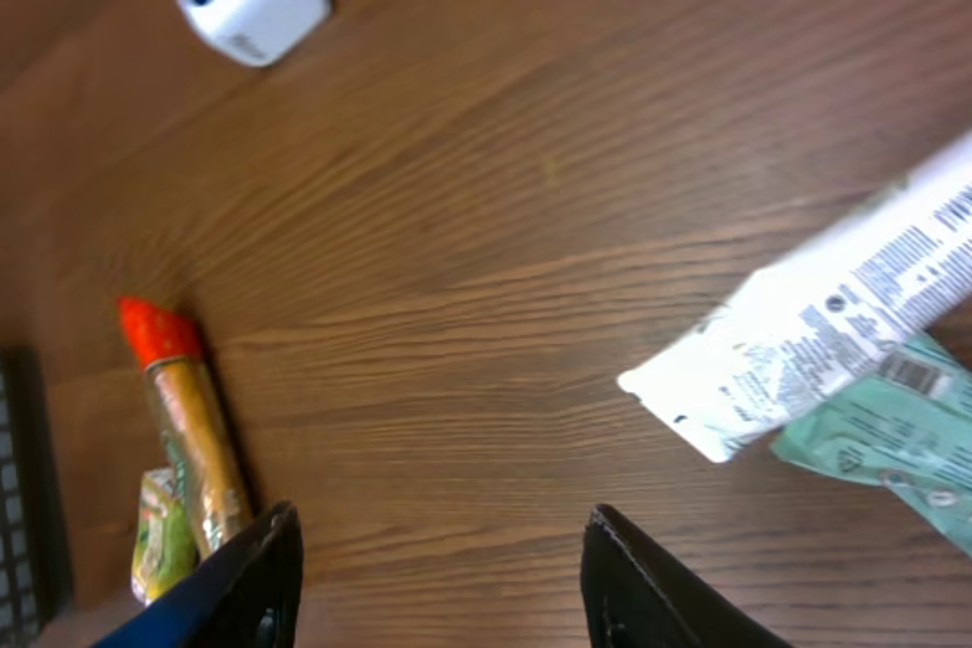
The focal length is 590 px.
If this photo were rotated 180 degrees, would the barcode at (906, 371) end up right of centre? No.
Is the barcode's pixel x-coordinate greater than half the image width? Yes.
